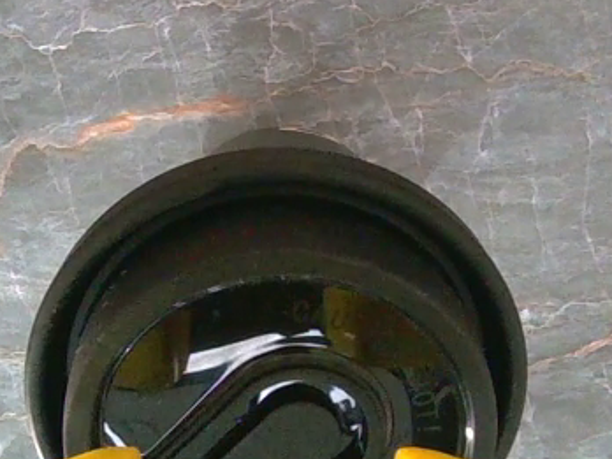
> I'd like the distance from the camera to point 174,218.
4 inches
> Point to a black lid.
280,336
